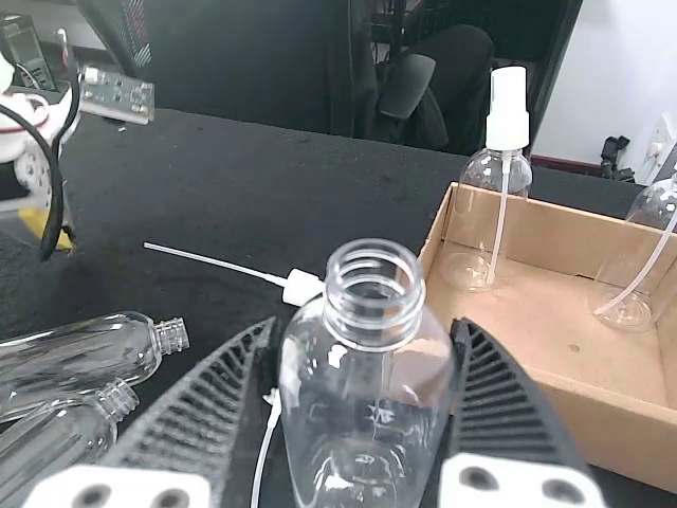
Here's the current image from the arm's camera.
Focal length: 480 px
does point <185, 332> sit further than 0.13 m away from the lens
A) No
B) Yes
B
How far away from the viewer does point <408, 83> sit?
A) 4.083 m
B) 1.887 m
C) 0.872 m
C
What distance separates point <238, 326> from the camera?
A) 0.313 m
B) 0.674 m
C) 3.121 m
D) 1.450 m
A
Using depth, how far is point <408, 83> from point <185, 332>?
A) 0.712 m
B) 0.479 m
A
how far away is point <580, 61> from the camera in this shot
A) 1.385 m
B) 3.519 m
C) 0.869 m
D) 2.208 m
A
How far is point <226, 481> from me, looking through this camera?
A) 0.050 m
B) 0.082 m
B
